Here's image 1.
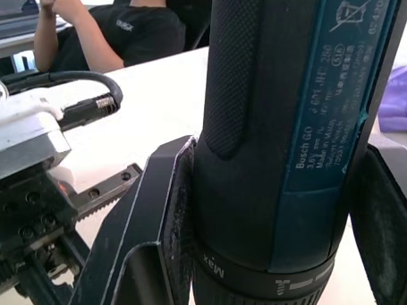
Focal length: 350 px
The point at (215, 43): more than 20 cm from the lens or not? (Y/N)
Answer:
N.
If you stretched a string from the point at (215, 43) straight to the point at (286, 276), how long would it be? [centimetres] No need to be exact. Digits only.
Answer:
5
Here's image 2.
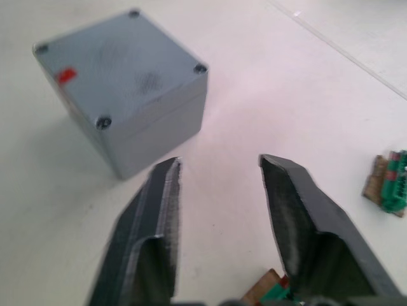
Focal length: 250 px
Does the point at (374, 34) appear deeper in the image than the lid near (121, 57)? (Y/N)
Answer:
Y.
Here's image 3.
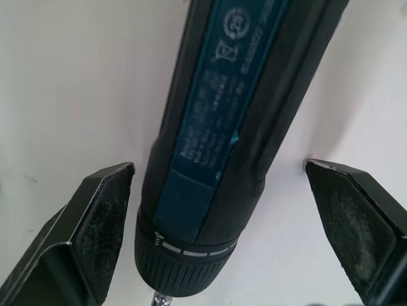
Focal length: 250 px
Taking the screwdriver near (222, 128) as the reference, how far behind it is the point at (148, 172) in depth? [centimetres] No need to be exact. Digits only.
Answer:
2
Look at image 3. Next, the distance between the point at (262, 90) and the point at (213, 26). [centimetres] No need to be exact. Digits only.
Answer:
2
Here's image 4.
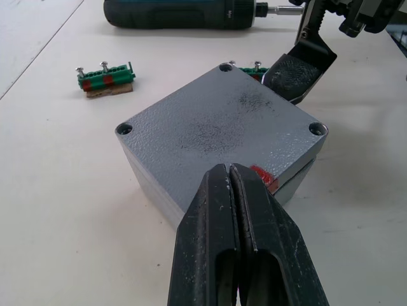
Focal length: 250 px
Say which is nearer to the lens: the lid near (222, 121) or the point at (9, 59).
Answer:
lid near (222, 121)
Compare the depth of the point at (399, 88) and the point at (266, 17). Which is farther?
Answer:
point at (266, 17)
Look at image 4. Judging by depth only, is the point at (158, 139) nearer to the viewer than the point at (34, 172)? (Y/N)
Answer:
Y.
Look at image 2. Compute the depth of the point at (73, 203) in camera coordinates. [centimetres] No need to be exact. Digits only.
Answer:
15
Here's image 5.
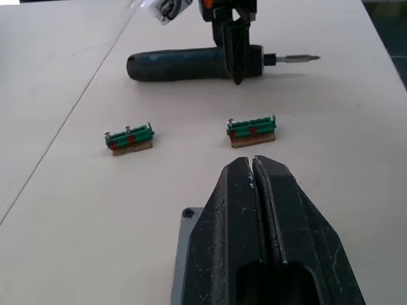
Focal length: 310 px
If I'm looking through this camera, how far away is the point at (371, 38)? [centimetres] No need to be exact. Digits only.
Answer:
41
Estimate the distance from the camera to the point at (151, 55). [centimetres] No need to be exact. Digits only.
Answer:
38
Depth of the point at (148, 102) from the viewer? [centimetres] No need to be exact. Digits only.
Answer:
37
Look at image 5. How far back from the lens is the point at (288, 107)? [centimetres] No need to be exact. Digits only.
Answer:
33
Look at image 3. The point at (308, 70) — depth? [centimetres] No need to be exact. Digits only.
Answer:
7
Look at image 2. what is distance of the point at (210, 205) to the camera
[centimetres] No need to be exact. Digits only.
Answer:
15
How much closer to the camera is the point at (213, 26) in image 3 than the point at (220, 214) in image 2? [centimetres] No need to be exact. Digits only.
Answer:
9
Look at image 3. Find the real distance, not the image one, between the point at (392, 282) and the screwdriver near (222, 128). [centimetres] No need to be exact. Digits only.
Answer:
6
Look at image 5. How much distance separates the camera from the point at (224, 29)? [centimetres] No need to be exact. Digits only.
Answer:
32
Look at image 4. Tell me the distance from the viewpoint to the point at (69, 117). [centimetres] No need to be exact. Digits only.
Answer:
21
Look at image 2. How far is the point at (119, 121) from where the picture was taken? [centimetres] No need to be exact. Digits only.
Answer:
12
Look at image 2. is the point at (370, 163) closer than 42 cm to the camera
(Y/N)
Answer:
Y.
